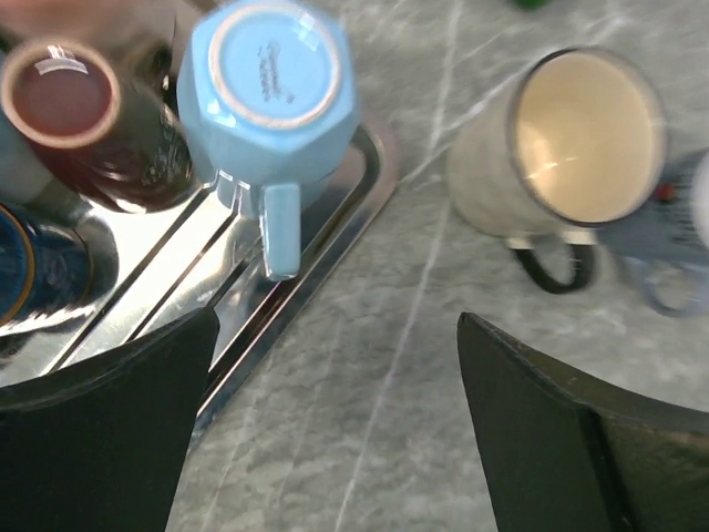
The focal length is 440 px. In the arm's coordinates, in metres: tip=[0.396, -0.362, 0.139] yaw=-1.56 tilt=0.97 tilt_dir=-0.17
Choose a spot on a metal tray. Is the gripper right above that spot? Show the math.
Metal tray: pixel (188, 257)
Going straight down, the gripper lands at: (295, 310)
Error right in the image ≈ -0.062 m
Error up in the image ≈ 0.030 m
Image right, in the arm's axes = (cos(yaw), sin(yaw)) = (cos(-1.56), sin(-1.56)) = (0.011, -1.000)
Image up, in the arm's axes = (-sin(yaw), cos(yaw)) = (1.000, 0.011)
Move = error right · image right + error up · image up = -0.062 · (0.011, -1.000) + 0.030 · (1.000, 0.011) = (0.029, 0.062) m
Target = tip + move = (0.396, -0.362) + (0.029, 0.062) = (0.425, -0.300) m
Length of the move = √(0.029² + 0.062²) = 0.068 m
Lined up (within 0.02 m)? 0.068 ≥ 0.02, so no
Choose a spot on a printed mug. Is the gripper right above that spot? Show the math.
Printed mug: pixel (668, 229)
Going straight down, the gripper lands at: (295, 310)
Error right in the image ≈ 0.200 m
Error up in the image ≈ 0.048 m
Image right, in the arm's axes = (cos(yaw), sin(yaw)) = (cos(-1.56), sin(-1.56)) = (0.011, -1.000)
Image up, in the arm's axes = (-sin(yaw), cos(yaw)) = (1.000, 0.011)
Move = error right · image right + error up · image up = 0.200 · (0.011, -1.000) + 0.048 · (1.000, 0.011) = (0.050, -0.199) m
Target = tip + move = (0.396, -0.362) + (0.050, -0.199) = (0.446, -0.561) m
Length of the move = √(0.050² + (-0.199)²) = 0.205 m
Lined up (within 0.02 m)? 0.205 ≥ 0.02, so no
